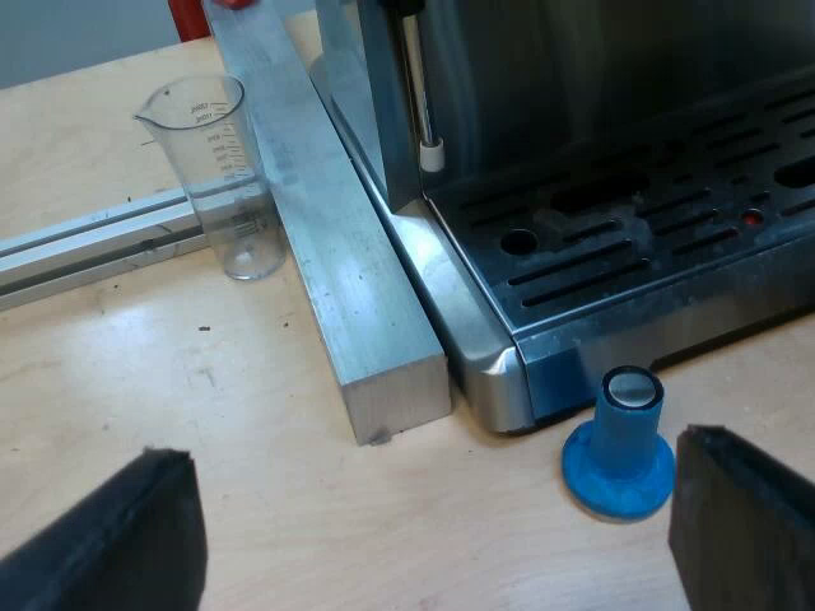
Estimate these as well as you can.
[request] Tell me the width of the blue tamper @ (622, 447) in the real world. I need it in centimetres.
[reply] Roughly 4.7 cm.
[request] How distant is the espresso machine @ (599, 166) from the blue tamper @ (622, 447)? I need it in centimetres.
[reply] approx 17.4 cm
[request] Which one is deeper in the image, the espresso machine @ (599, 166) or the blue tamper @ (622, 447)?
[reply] The espresso machine is deeper.
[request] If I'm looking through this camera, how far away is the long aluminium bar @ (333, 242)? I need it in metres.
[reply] The camera is 0.415 m from the long aluminium bar @ (333, 242).
